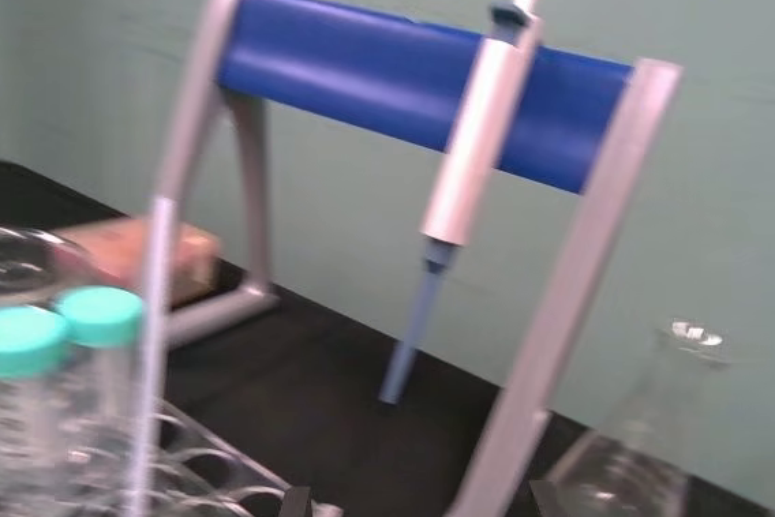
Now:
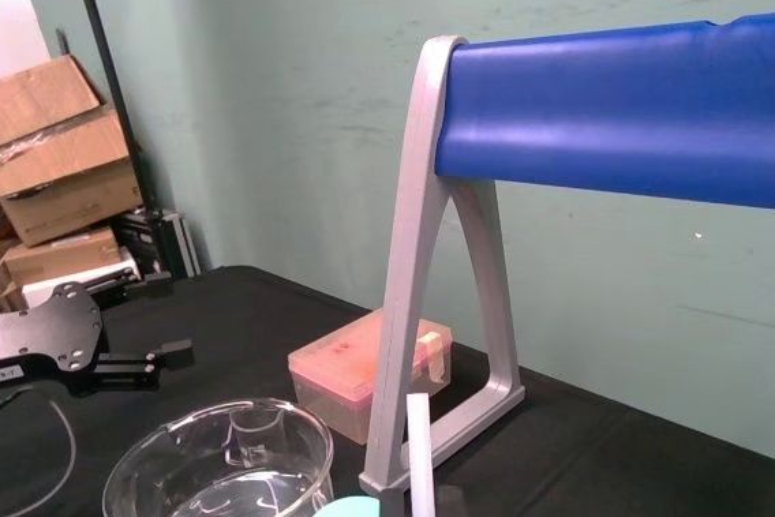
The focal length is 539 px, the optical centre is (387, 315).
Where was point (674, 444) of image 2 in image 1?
[380, 346]
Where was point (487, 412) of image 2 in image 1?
[241, 308]
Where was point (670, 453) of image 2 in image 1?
[375, 351]
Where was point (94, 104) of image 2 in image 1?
out of view
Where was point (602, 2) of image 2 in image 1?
[392, 3]
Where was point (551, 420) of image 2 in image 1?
[293, 323]
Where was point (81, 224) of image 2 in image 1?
out of view
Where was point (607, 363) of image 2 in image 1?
[358, 312]
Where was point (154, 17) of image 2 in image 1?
out of view
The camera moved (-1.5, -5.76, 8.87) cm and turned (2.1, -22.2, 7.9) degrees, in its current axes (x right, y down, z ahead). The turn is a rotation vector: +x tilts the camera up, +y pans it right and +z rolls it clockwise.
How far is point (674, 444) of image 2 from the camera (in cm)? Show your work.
Match in image 1: (380, 346)
Lens distortion: small
With the camera's turn undone = (380, 346) rotated by (-2.1, 22.2, -7.9) degrees = (605, 355)
Shift in y = 355 - 444 = -89 px
Pixels from centre = 355 - 315 = 40 px
Depth = (focal length * move down - pixels from centre * move ahead) / shift = (539 * (-5.76) - 40 * 8.87) / (-89) = (-3104.64 - 354.8) / (-89) = -3459.44 / (-89) = 38.9 cm
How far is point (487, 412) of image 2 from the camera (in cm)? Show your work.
Match in image 1: (241, 308)
Lens distortion: small
With the camera's turn undone = (241, 308) rotated by (-2.1, 22.2, -7.9) degrees = (455, 333)
Shift in y = 333 - 412 = -79 px
Pixels from centre = 333 - 315 = 18 px
Depth = (focal length * move down - pixels from centre * move ahead) / shift = (539 * (-5.76) - 18 * 8.87) / (-79) = (-3104.64 - 159.66) / (-79) = -3264.3 / (-79) = 41.3 cm
